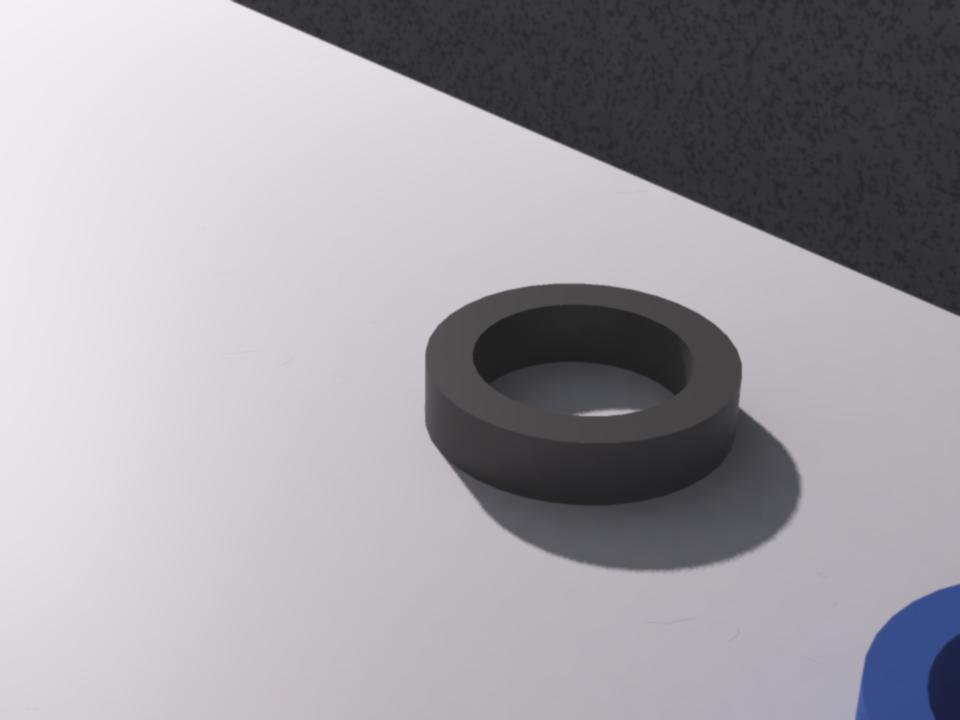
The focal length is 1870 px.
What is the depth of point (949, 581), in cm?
57.6
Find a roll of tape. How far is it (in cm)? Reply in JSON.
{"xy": [575, 444], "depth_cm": 59.6}
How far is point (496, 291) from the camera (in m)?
0.733
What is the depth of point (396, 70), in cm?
133.4
